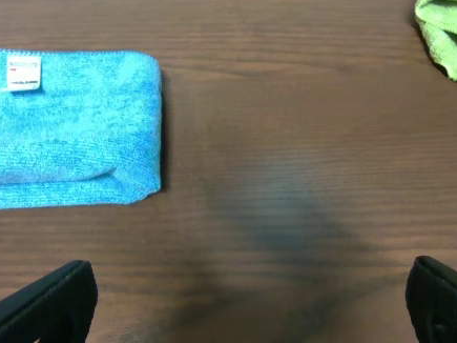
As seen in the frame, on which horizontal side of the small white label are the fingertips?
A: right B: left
A
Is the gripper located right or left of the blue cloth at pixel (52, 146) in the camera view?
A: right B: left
A
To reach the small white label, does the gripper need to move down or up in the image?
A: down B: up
B
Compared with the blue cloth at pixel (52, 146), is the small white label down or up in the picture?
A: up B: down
A
